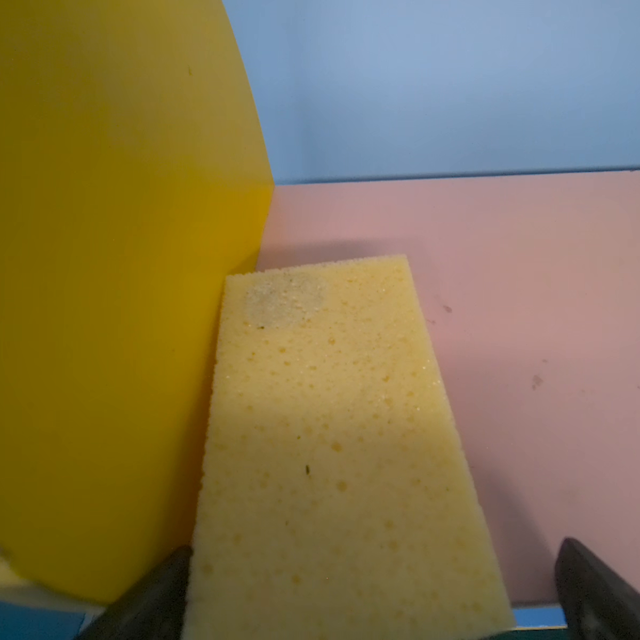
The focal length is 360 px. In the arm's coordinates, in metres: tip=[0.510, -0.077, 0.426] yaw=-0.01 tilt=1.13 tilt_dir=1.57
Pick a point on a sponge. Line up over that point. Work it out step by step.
Sponge: pixel (343, 541)
Spot straight below the gripper: (368, 559)
Gap right in the picture ≈ -0.006 m
Gap up in the picture ≈ 0.001 m
Picture right, in the arm's axes = (cos(yaw), sin(yaw)) = (cos(-0.01), sin(-0.01)) = (1.000, -0.010)
Picture up, in the arm's axes = (-sin(yaw), cos(yaw)) = (0.010, 1.000)
Move = gap right × picture right + gap up × picture up = -0.006 × (1.000, -0.010) + 0.001 × (0.010, 1.000) = (-0.006, 0.001) m
New position = tip + move = (0.510, -0.077) + (-0.006, 0.001) = (0.504, -0.076) m
Length of the move = √((-0.006)² + 0.001²) = 0.006 m
Lined up to begin with (within 0.02 m)? 0.006 < 0.02, so yes
